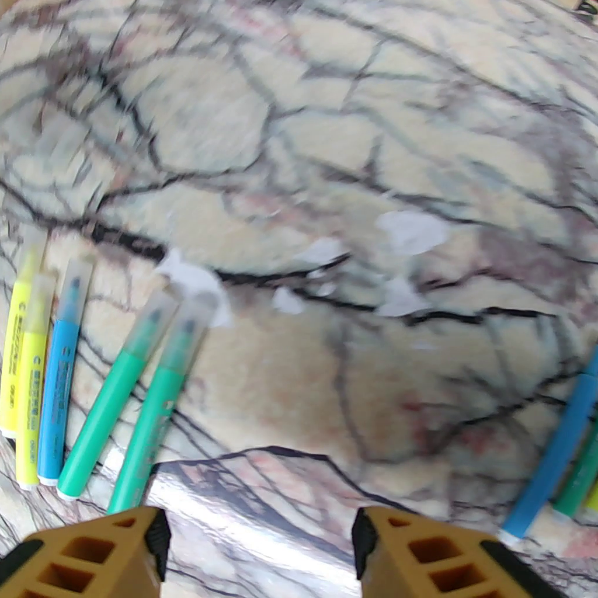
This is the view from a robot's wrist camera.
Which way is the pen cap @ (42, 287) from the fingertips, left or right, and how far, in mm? left: 134 millimeters
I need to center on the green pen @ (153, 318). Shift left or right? left
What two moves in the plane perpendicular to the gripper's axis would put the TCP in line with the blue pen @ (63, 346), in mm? left: 112 millimeters / down: 26 millimeters
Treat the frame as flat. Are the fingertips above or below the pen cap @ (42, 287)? below
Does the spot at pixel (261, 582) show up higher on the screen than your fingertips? no
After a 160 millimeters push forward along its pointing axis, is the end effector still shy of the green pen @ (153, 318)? no
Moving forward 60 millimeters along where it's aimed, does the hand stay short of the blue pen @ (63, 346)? yes
